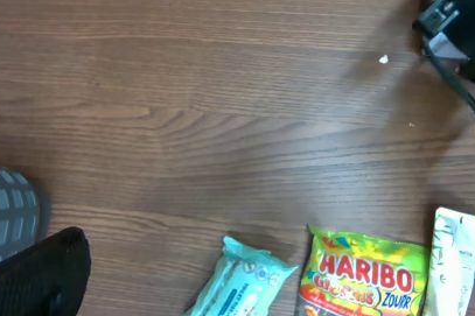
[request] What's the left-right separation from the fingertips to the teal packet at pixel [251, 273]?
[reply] Left 3.2 centimetres.
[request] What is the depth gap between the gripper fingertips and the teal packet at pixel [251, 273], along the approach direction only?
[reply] Approx. 21.1 centimetres.
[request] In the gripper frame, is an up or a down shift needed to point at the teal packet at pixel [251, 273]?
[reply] Down.
